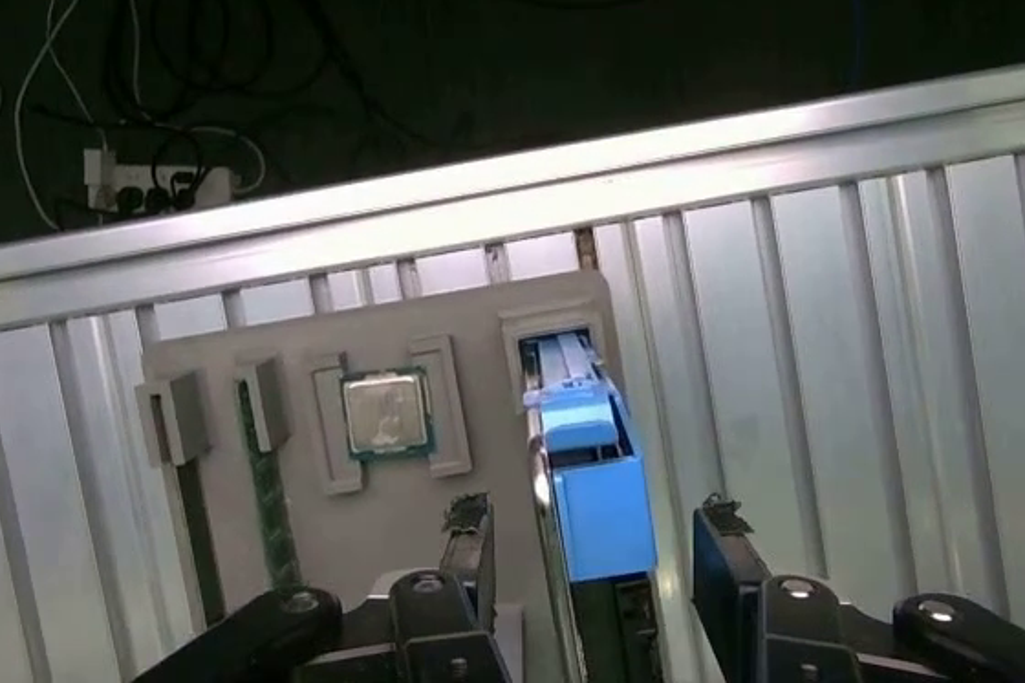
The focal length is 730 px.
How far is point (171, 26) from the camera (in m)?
1.14
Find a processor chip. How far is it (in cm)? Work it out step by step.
Pixel: (387, 416)
Opposite edges: (381, 372), (391, 452)
Size in pixels = √((391 - 381)² + (452 - 372)²) = 81 px
Real size ≈ 3.4 cm
Depth = focal length × real size / size in pixels = 730 × 3.4 / 81 = 30.6 cm
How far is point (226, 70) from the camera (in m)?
1.14
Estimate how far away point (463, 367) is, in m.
0.31
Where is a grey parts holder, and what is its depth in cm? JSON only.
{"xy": [366, 519], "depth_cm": 31.7}
